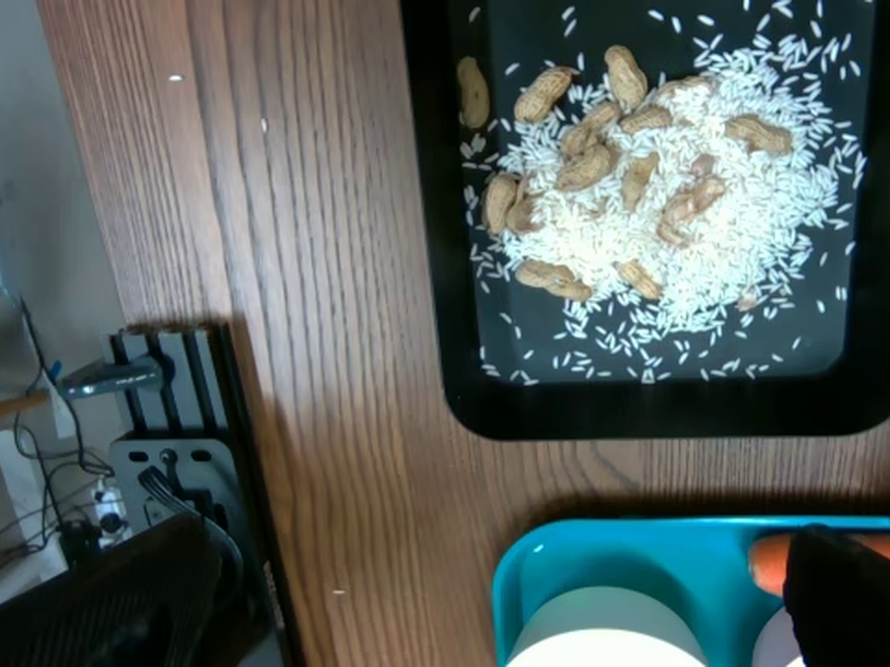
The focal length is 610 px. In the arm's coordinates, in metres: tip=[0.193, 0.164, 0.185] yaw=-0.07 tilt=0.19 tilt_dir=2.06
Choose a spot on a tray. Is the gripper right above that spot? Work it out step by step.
Tray: pixel (523, 397)
Spot straight below the gripper: (543, 290)
Gap right in the image ≈ -0.007 m
Gap up in the image ≈ -0.053 m
Image right, in the arm's axes = (cos(yaw), sin(yaw)) = (cos(-0.07), sin(-0.07)) = (0.998, -0.070)
Image up, in the arm's axes = (-sin(yaw), cos(yaw)) = (0.070, 0.998)
Move = gap right · image right + gap up · image up = -0.007 · (0.998, -0.070) + (-0.053) · (0.070, 0.998) = (-0.011, -0.052) m
Goal = tip + move = (0.193, 0.164) + (-0.011, -0.052) = (0.182, 0.112) m
Length of the move = √((-0.011)² + (-0.052)²) = 0.053 m
Lined up (within 0.02 m)? 0.053 ≥ 0.02, so no
